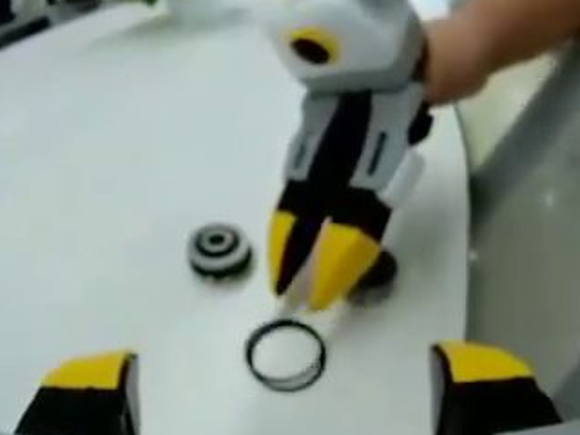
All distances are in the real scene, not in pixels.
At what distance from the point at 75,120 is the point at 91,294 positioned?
0.300m

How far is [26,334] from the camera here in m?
0.206

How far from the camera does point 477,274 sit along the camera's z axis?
0.294 meters

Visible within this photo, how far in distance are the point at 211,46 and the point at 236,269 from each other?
21.84 inches

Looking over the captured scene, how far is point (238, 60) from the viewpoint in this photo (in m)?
0.584

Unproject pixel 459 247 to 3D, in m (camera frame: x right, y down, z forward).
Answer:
(0.128, 0.025, 0.273)

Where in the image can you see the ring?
[285,352]

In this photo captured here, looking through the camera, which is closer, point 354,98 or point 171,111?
point 354,98

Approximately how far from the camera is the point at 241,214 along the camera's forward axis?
302 millimetres

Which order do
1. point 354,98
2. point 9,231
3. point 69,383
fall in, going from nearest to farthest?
point 69,383 < point 354,98 < point 9,231

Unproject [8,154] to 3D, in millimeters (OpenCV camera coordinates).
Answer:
(-341, -67, 373)

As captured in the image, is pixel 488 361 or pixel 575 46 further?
pixel 575 46

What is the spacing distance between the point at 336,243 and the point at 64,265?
0.664 ft

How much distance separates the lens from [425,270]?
10.17 inches

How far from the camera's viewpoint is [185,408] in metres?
0.184

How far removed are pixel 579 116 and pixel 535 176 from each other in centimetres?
6.2

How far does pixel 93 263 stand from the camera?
10.18 inches

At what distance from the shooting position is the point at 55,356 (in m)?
0.198
